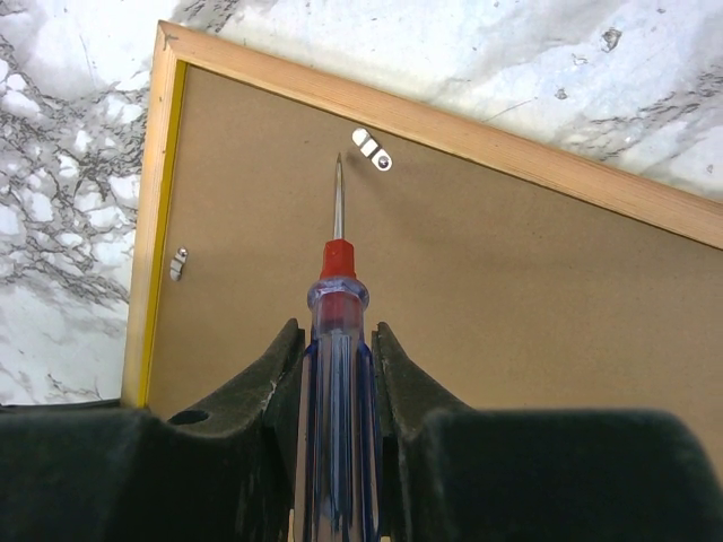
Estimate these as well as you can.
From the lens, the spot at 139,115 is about 25.9 cm away.
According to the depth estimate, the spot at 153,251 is 26.6 cm from the camera.
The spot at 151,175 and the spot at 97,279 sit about 10.8 cm from each other.
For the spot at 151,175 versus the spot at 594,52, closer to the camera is the spot at 594,52.
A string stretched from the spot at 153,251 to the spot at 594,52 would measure 24.9 cm.
